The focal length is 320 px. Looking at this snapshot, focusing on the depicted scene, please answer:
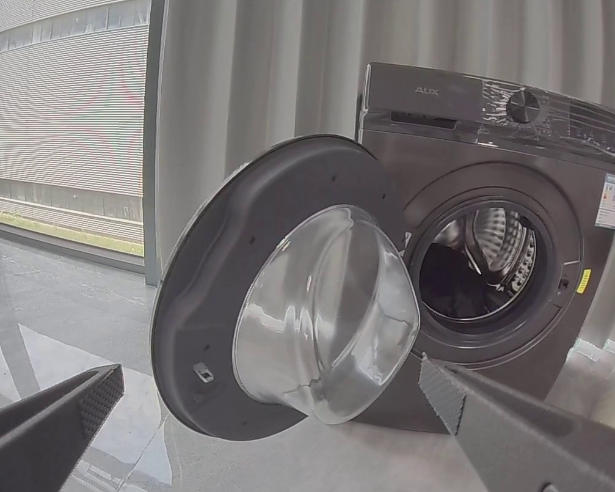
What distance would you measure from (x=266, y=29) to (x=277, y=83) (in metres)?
0.181

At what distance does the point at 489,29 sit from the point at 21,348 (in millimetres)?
1788

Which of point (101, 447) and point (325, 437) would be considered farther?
point (325, 437)

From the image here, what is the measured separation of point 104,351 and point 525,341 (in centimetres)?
114.8

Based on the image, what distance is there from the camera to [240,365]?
1.163 ft

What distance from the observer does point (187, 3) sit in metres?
0.811

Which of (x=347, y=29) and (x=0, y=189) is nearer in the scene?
(x=347, y=29)

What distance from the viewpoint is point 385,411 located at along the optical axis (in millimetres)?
760

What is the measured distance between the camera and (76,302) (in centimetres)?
105.3

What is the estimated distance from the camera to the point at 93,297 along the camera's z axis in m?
1.116

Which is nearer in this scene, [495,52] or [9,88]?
[495,52]

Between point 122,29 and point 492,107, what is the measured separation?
141.9cm

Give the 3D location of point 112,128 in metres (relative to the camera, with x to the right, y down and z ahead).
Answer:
(-0.882, -0.526, 1.210)

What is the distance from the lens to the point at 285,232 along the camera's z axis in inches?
13.31

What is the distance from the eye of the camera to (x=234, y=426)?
383 mm

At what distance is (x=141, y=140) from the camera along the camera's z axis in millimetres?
1209

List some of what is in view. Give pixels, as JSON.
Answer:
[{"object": "tall window", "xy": [70, 44]}, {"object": "machine", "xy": [510, 228]}]

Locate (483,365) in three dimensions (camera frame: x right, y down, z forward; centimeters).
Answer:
(40.7, 27.8, 68.2)
